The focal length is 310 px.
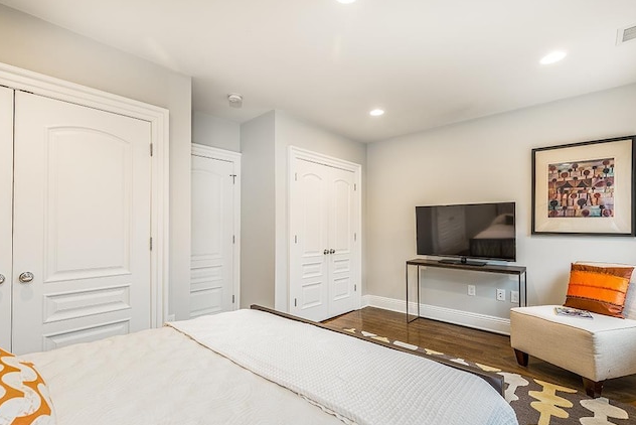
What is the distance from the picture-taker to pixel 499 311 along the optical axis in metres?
3.59

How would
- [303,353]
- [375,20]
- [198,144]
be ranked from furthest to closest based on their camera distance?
1. [198,144]
2. [375,20]
3. [303,353]

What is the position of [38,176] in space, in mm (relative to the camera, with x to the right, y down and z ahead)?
(-1720, -221, 1929)

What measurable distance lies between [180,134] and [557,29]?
9.27 ft

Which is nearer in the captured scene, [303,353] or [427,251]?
[303,353]

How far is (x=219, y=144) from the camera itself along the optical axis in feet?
12.2

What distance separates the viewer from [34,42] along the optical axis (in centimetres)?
194

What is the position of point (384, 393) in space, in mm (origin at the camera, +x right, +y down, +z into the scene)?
(215, 580, 1010)

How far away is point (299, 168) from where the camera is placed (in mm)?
3762

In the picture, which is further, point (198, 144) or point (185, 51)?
point (198, 144)

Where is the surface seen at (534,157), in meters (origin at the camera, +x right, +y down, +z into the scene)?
(2.33, -0.59, 3.37)

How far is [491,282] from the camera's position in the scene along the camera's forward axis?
3.66 m

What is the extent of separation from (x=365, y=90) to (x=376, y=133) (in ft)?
4.68

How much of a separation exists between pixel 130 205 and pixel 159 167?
36 centimetres

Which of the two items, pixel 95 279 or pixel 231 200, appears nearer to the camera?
pixel 95 279

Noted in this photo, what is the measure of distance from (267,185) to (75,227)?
6.02 ft

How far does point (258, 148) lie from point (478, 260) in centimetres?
290

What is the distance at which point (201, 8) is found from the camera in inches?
73.9

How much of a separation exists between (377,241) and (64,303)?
3717 millimetres

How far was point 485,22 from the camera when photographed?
2001 mm

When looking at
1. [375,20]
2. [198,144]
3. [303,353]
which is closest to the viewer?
[303,353]

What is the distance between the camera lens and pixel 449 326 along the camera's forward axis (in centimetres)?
382

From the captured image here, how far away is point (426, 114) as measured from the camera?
3.64 meters
